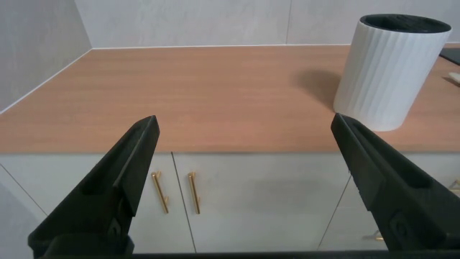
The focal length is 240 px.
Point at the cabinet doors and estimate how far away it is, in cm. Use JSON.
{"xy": [251, 201], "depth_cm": 61.0}
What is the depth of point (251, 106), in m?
0.58
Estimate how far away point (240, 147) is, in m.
0.46
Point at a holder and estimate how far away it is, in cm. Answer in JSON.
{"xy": [392, 72], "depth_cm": 41.5}
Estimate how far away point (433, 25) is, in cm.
42.2
